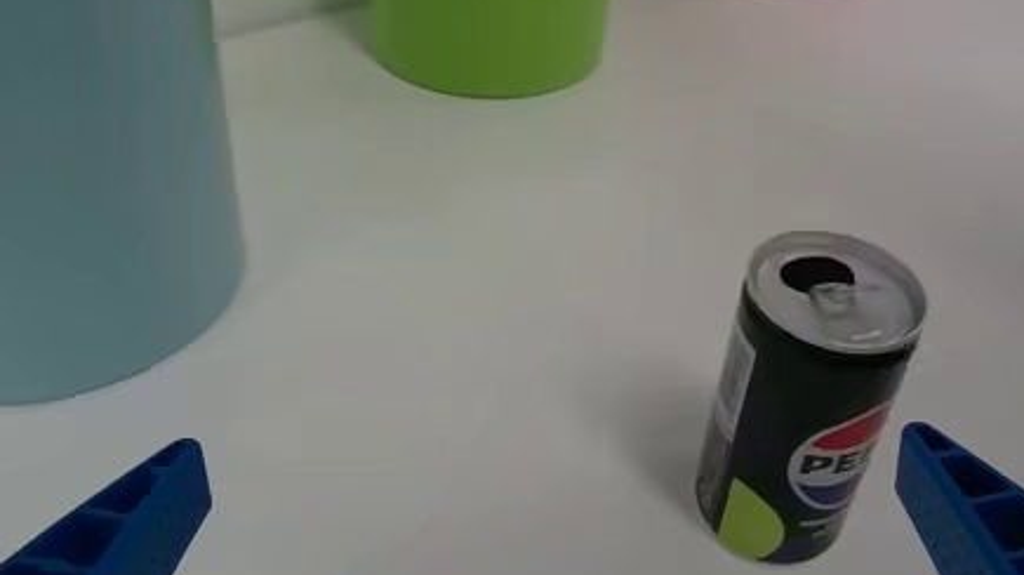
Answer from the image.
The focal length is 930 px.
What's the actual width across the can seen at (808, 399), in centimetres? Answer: Looks like 5.0 centimetres.
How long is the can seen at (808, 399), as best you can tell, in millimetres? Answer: Roughly 112 millimetres.
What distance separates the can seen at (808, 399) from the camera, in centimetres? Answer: Estimated at 26.3 centimetres.
